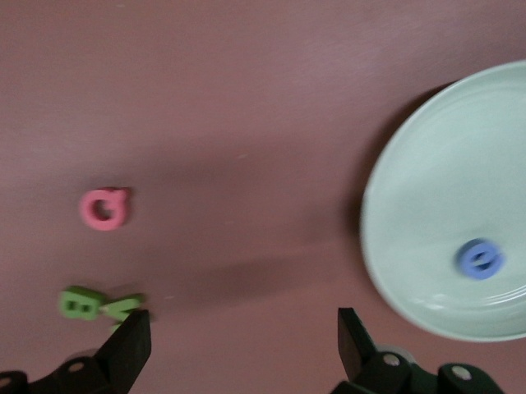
How wide should I open the fingers to get around the blue letter? Use a full sentence.
Answer: To fit around the blue letter, the fingers should spread 3.3cm.
depth of the blue letter
Use a full sentence.
Answer: In this image, the depth of the blue letter is roughly 24.0cm.
Camera-to-green plate range? Use a full sentence.
Answer: The range from the camera to the green plate is 23.7cm.
